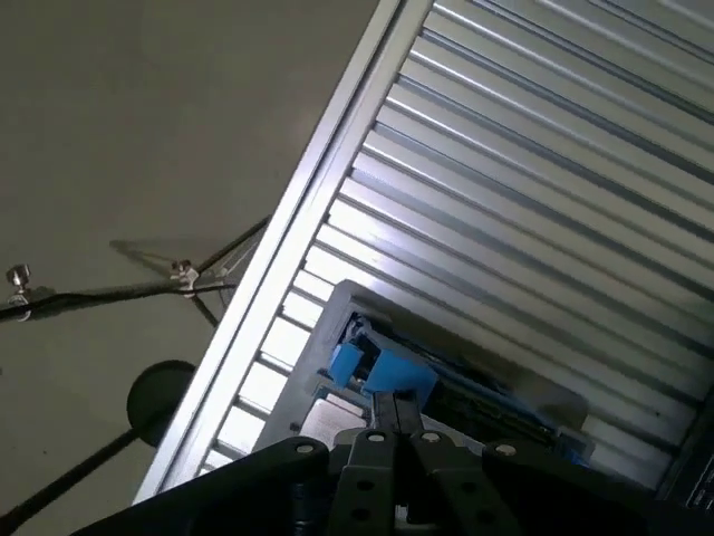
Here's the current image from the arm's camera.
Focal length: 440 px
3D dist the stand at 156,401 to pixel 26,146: 751 mm.
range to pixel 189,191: 1146 mm.
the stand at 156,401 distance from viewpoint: 1117 mm.
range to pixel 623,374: 336 mm.
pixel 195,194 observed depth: 1146 mm.
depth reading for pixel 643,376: 336 mm.
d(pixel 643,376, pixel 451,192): 204 mm.
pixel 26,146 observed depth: 1148 mm.
